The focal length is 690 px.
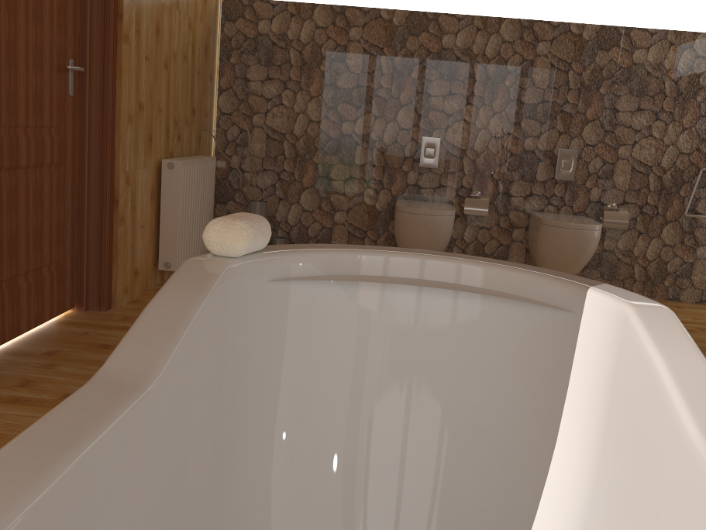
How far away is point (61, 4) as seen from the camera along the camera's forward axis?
283 centimetres

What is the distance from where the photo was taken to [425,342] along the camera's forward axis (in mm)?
1496

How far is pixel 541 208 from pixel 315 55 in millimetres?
1778

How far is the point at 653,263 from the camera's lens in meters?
4.52

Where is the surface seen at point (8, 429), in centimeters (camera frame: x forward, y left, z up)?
(201, 101, -48)

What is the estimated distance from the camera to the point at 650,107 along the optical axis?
4.34 meters

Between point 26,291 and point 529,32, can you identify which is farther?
point 529,32

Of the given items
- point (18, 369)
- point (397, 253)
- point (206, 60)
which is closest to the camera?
point (397, 253)

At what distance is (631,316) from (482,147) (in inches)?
136

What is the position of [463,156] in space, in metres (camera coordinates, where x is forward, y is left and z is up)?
(4.49, -0.73, 0.71)

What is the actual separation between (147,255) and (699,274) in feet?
11.4

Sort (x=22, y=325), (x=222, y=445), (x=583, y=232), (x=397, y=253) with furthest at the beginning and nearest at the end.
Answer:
(x=583, y=232) → (x=22, y=325) → (x=397, y=253) → (x=222, y=445)

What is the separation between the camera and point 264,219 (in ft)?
4.44

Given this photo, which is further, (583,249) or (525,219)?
(525,219)

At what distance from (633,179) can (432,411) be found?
11.4ft

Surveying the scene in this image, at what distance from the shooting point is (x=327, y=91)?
448 centimetres

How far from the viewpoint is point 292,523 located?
1.39 meters

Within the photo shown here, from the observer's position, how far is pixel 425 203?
174 inches

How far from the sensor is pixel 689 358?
1041mm

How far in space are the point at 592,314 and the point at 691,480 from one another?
44 cm

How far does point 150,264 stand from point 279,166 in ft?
4.16

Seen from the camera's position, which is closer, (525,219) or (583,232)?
(583,232)

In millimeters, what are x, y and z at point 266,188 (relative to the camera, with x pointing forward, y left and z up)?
(4638, 586, 516)
